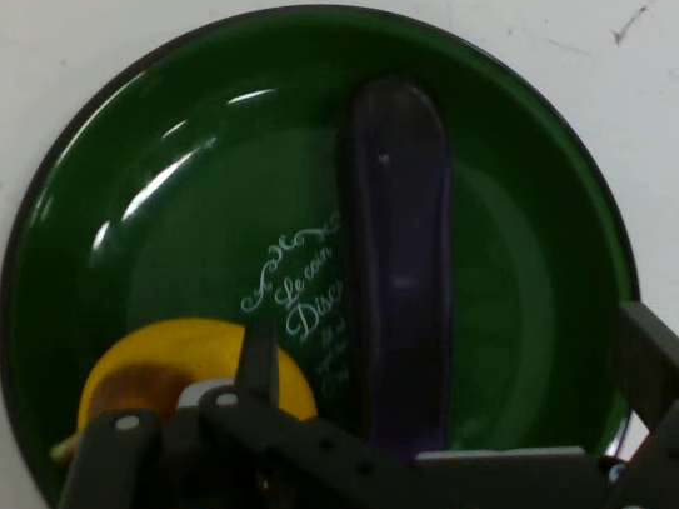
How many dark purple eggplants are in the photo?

There is one dark purple eggplant.

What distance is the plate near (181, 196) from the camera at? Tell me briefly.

The depth is 29.8 centimetres.

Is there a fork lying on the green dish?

No, there isn't.

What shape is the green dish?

The green dish is round.

